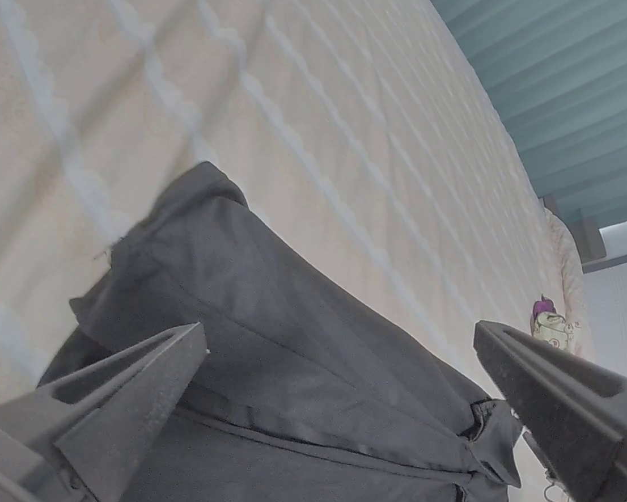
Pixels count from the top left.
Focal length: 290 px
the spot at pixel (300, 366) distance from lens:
0.20 m
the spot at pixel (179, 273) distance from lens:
0.15 m
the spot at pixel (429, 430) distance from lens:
0.28 m
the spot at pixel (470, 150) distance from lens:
0.57 m
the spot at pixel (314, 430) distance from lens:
0.20 m
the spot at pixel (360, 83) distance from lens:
0.33 m
